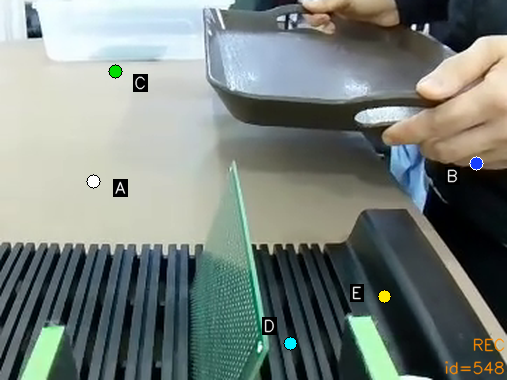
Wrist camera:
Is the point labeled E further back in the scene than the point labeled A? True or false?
false

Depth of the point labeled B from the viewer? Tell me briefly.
Estimated at 13.5 inches.

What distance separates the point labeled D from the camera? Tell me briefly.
About 9.5 inches.

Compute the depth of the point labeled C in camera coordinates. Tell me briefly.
It's about 28.6 inches away.

